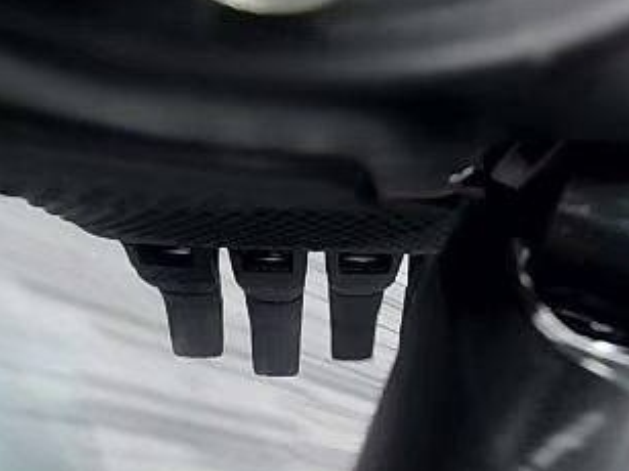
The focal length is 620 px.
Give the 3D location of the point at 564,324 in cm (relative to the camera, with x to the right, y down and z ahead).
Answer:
(2.8, 1.0, 6.7)

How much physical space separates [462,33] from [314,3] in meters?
0.012

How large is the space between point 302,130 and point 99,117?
1.9cm

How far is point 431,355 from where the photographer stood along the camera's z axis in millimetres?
74

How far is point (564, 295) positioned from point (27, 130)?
0.190ft

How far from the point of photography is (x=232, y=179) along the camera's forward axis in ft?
0.228

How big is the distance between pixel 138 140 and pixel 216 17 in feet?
0.046

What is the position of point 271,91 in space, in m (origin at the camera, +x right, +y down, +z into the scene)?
(-0.004, -0.012, 0.059)

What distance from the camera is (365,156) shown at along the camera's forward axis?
0.065 metres

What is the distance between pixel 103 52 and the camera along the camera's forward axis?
0.190 ft

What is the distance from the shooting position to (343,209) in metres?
0.077

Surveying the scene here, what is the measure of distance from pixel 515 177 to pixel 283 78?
0.026 m

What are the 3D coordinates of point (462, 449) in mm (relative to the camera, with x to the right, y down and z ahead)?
(17, 25, 68)

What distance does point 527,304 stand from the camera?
64mm

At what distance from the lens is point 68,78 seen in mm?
59

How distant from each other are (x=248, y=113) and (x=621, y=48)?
0.106ft

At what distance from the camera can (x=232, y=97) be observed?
0.060 metres

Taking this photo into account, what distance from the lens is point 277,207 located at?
7.8cm
